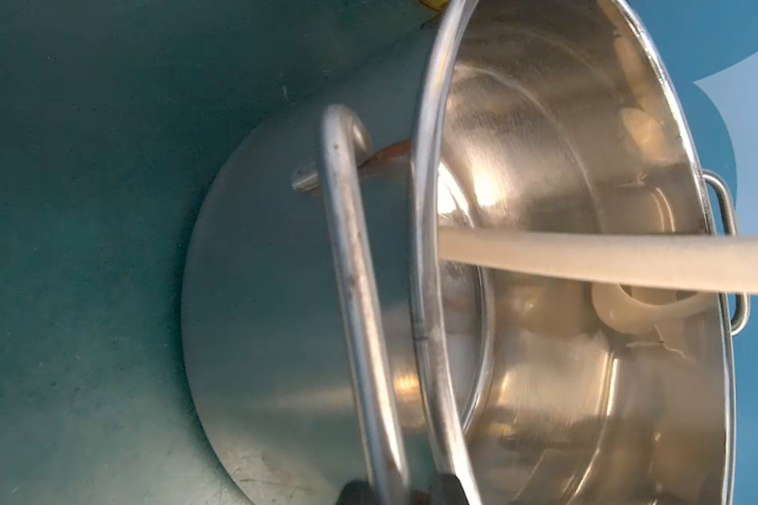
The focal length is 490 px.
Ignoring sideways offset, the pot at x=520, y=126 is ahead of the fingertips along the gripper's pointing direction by 22.1cm.
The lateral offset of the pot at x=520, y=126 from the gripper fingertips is 6.8cm right.
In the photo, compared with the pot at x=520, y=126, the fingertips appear lower.
